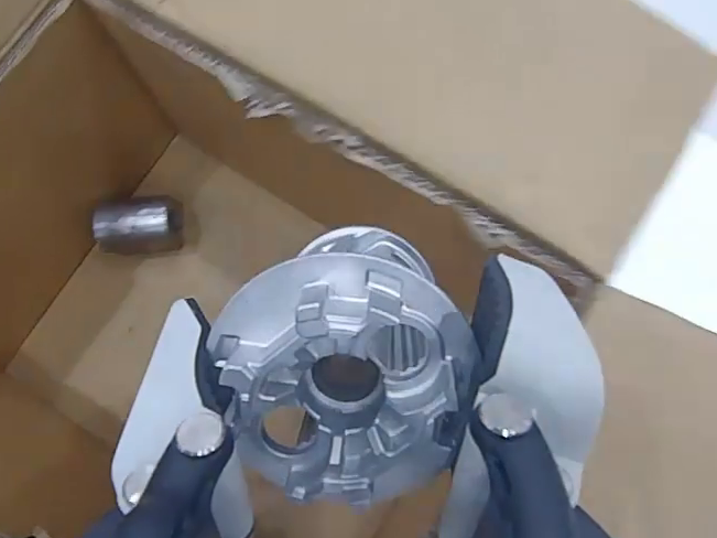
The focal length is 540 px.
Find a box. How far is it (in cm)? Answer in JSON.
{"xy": [286, 40], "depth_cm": 24.4}
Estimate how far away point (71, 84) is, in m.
0.29
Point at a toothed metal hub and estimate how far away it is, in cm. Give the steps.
Pixel: (345, 359)
Edges: (277, 265), (414, 488)
Apparent size = √((414 − 277)² + (488 − 265)²) = 262 px
Physical size ≈ 5.5 cm
Distance = focal length × physical size ÷ apparent size = 540 × 5.5 ÷ 262 = 11.3 cm
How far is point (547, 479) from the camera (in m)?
0.07
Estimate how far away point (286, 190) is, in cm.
36.5
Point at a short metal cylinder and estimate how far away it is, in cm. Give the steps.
Pixel: (149, 222)
Edges: (91, 225), (184, 225)
Apparent size = 184 − 91 = 93 px
Physical size ≈ 6.2 cm
Distance = focal length × physical size ÷ apparent size = 540 × 6.2 ÷ 93 = 36.0 cm
